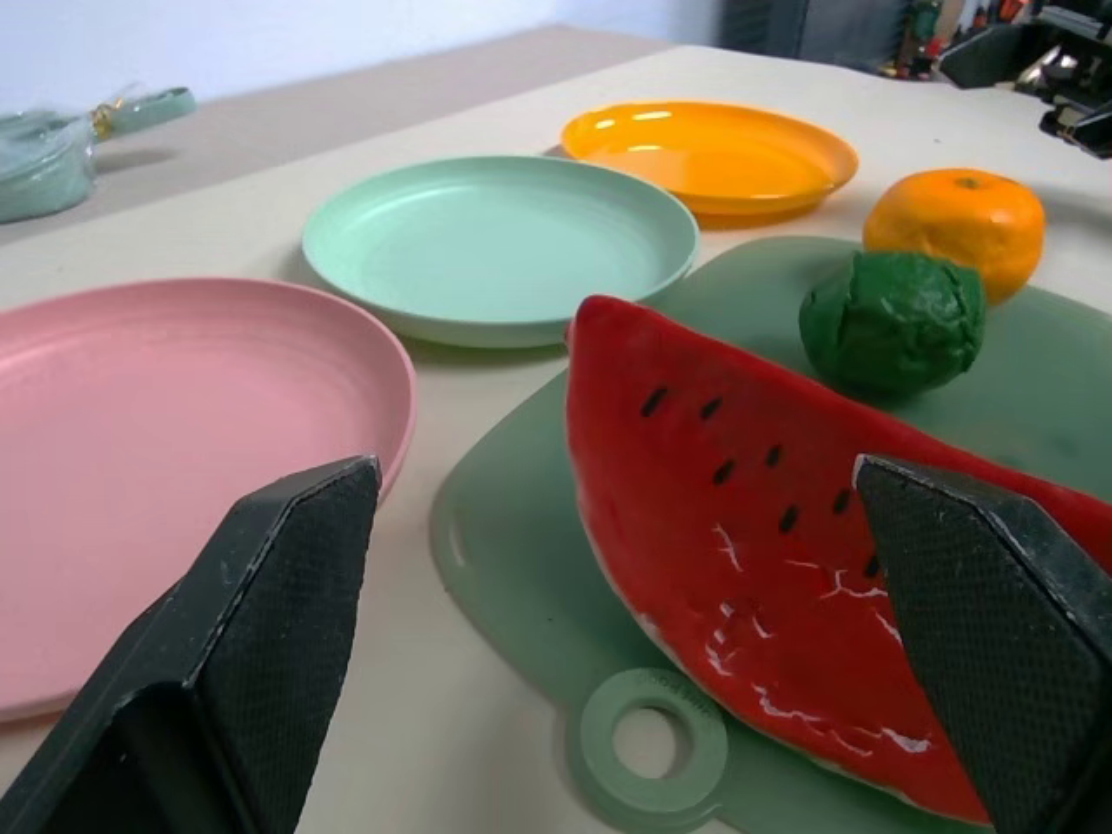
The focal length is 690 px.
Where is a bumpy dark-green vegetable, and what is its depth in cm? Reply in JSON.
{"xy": [893, 325], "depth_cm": 23.3}
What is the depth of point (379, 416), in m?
0.241
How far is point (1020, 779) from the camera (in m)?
0.066
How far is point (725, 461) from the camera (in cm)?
14.7
